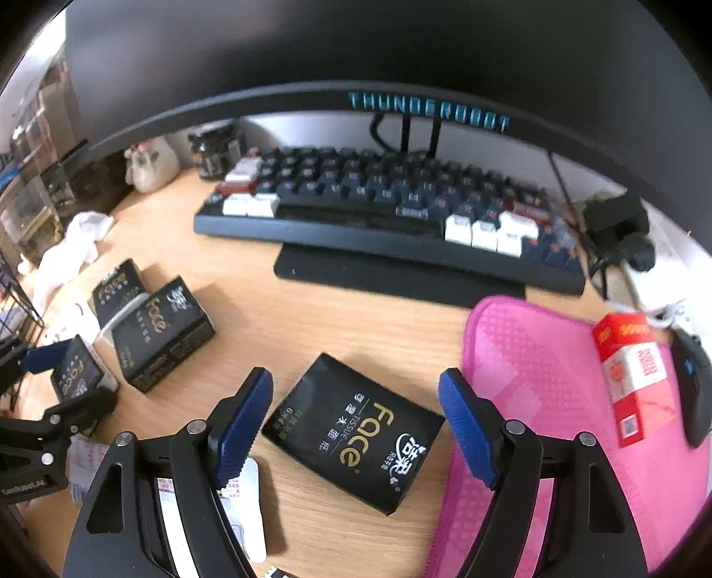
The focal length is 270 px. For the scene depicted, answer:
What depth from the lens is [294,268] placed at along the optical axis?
6.83 inches

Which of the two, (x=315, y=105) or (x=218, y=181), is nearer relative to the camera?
(x=315, y=105)

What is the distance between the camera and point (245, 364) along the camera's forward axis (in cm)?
13.5

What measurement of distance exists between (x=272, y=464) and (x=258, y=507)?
22 mm

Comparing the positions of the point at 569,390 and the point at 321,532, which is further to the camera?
the point at 569,390

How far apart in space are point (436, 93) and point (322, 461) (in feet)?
0.51

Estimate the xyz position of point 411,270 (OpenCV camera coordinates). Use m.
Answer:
(0.036, -0.019, 0.171)

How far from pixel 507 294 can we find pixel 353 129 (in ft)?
0.71

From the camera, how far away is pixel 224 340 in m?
0.14

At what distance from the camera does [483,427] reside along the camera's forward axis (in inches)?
2.72

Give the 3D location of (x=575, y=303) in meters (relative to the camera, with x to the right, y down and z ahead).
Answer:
(0.164, 0.003, 0.155)

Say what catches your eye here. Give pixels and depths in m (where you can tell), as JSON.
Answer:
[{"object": "black mouse", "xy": [694, 391]}, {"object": "pink mat", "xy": [534, 356], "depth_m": 0.130}]

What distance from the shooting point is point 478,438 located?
69mm

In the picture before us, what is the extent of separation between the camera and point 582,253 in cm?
18.8

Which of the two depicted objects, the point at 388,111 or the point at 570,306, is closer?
the point at 388,111

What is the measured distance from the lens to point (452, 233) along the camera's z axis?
164 millimetres

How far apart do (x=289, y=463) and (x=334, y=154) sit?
23.0cm

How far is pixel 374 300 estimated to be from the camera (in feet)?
0.53
